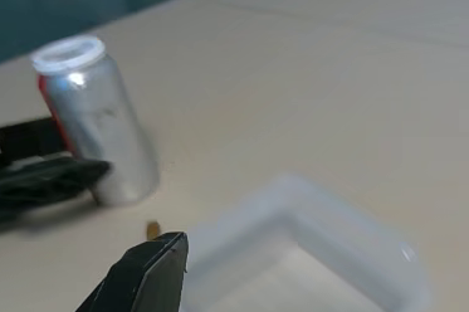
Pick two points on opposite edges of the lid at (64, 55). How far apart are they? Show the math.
Real size ≈ 4.6 cm
Endpoints: (32, 65), (103, 44)
Size in the image = √((103 - 32)² + (65 - 44)²) = 74 px
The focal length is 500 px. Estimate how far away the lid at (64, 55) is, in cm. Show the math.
Distance = focal length × real size / size in the image = 500 × 4.6 / 74 = 31.1 cm
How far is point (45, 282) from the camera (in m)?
0.319
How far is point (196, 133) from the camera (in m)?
0.449
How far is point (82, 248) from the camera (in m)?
0.341
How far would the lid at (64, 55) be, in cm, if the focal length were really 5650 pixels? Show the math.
Distance = focal length × real size / size in the image = 5650 × 4.6 / 74 = 351.2 cm
